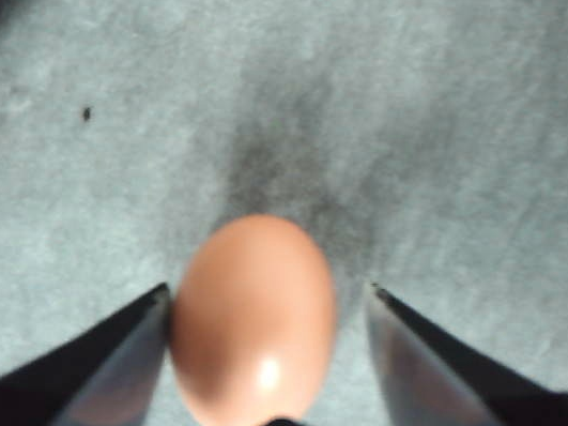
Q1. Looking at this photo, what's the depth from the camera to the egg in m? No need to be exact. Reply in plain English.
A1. Depth: 0.11 m.

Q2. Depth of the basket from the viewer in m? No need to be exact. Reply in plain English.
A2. The camera can't see the basket from here.

